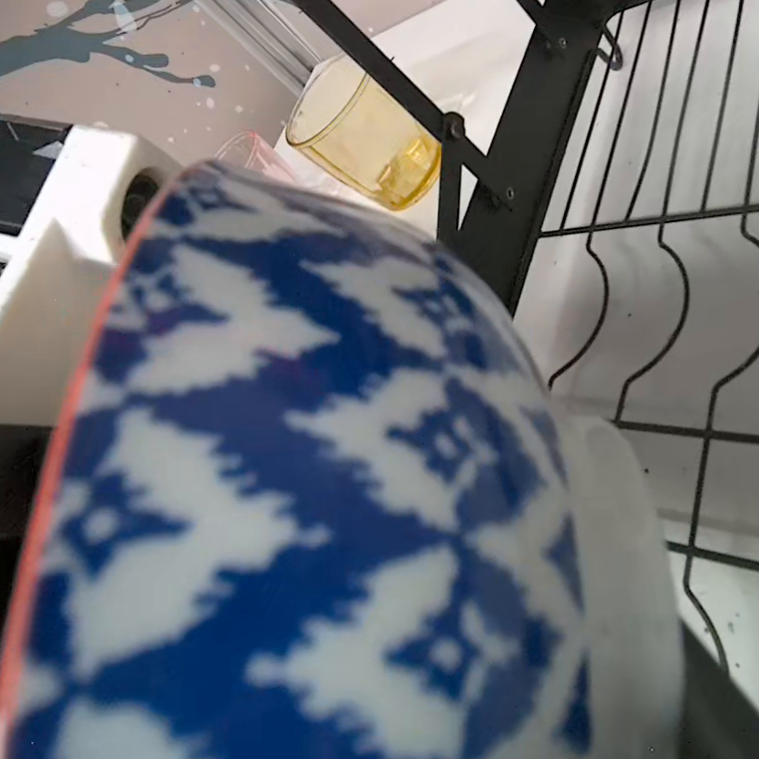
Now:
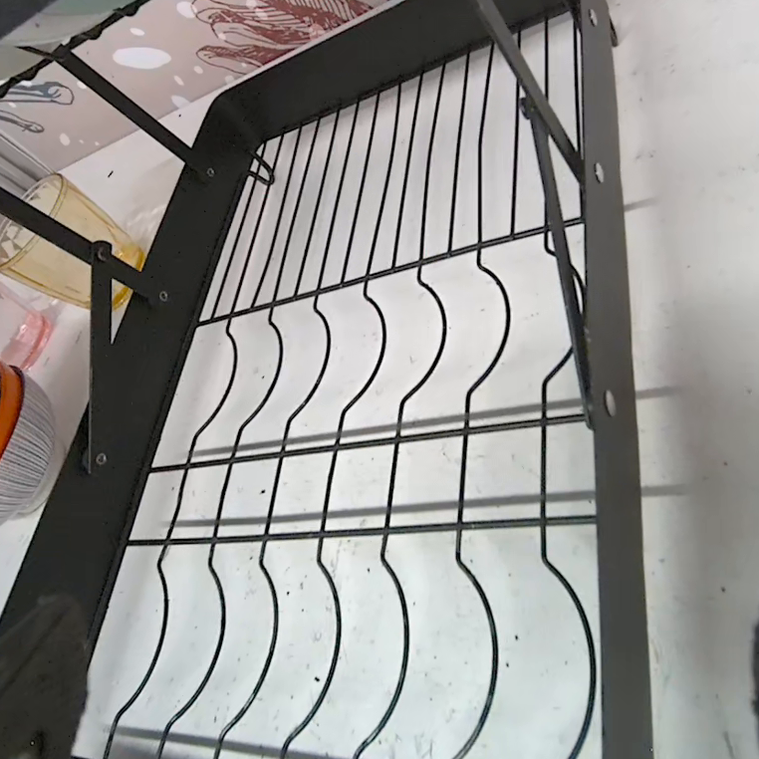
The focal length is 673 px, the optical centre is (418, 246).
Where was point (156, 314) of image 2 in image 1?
[499, 213]
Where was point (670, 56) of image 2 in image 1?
out of view
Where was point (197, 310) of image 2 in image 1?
[539, 218]
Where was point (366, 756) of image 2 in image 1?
out of view
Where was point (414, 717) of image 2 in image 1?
out of view
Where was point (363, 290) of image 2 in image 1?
out of view
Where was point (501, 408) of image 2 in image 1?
out of view
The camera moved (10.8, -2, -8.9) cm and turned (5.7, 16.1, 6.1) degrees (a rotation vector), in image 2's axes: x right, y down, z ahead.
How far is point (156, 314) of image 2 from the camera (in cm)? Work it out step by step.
Same point in image 1: (499, 213)
Lens distortion: small
Corrected for the turn = (499, 213) rotated by (-5.7, -16.1, -6.1) degrees = (308, 282)
Disparity in x = 308 - 156 = 152 px
Pixels from centre = 308 - 418 = -110 px
Depth = (focal length * move right - pixels from centre * move ahead) / disparity = (673 * 10.8 - (-110) * (-8.9)) / 152 = (7268.4 - 979) / 152 = 6289.4 / 152 = 41.4 cm
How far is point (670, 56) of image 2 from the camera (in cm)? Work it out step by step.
Same point in image 1: out of view, so can't triangulate
Depth: about 36.3 cm
